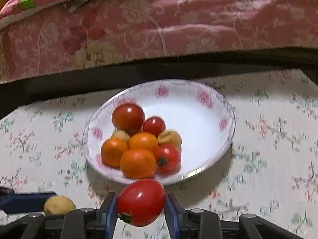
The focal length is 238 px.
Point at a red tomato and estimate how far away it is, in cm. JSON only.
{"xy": [141, 202], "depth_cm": 13.2}
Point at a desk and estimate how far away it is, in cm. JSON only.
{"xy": [299, 151], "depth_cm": 23.7}
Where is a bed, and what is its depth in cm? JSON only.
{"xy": [186, 26], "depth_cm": 30.6}
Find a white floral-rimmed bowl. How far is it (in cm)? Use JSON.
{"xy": [205, 113], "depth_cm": 30.2}
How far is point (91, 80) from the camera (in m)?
0.40
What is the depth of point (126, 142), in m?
0.27
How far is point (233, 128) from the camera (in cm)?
24.1
